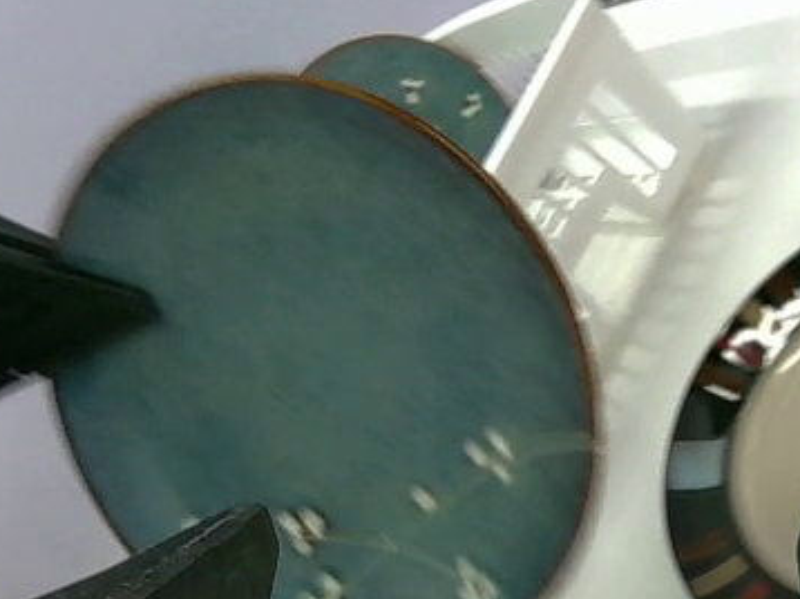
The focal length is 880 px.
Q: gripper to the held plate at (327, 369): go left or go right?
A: left
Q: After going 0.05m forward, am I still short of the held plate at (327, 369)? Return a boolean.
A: true
